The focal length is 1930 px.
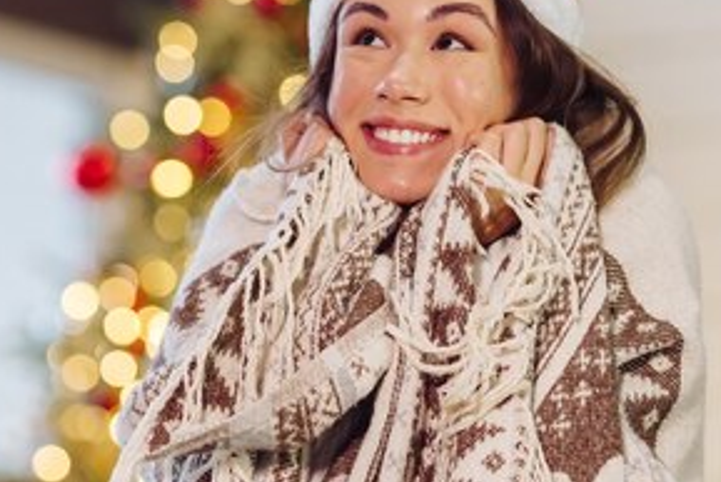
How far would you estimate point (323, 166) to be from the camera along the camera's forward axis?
1.72m

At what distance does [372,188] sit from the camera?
5.65 ft

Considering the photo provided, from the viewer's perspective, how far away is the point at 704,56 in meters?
3.66

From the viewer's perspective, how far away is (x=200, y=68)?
3595mm

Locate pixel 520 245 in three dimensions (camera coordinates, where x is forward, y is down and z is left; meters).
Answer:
(1.58, 0.00, -0.13)

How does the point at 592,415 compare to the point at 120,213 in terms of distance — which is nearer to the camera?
the point at 592,415

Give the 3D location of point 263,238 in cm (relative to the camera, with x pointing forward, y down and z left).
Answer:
(174, 0, 9)

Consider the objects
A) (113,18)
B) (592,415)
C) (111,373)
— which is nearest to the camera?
(592,415)

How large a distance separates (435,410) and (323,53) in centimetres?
43

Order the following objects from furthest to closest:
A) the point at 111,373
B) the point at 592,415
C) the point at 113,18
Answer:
the point at 113,18, the point at 111,373, the point at 592,415

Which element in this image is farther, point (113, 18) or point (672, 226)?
point (113, 18)

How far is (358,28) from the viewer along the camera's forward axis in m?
1.79

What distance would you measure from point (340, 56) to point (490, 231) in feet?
0.87

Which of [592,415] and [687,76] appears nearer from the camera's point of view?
[592,415]

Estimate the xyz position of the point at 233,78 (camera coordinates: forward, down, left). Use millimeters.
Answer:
(3527, -295, 232)

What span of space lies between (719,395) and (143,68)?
1407 millimetres

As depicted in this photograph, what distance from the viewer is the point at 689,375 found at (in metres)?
1.64

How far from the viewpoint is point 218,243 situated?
5.80 ft

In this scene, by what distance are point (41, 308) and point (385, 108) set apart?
2170 mm

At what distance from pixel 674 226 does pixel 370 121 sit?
11.4 inches

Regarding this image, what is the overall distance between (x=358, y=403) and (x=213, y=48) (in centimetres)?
203

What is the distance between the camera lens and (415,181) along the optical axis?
1719 millimetres

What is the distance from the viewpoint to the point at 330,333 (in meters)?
1.63
